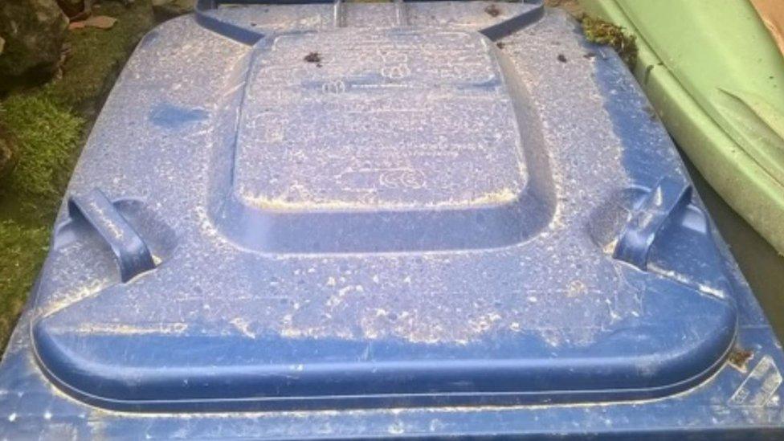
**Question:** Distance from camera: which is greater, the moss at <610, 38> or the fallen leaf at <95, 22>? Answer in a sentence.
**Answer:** Ranking the moss at <610, 38> and the fallen leaf at <95, 22> by depth, the farther comes out as the fallen leaf.

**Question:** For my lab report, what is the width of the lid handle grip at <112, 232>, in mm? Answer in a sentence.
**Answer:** For the lid handle grip at <112, 232>, the width is 29 millimetres.

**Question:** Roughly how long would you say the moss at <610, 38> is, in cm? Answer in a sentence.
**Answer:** The longest visible dimension of the moss at <610, 38> is 8.0 centimetres.

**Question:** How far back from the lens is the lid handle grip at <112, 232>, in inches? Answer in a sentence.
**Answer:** From where the picture was taken, the lid handle grip at <112, 232> is about 54.2 inches away.

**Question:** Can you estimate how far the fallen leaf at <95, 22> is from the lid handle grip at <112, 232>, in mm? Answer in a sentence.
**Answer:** The vector from the lid handle grip at <112, 232> to the fallen leaf at <95, 22> has a length of 743 millimetres.

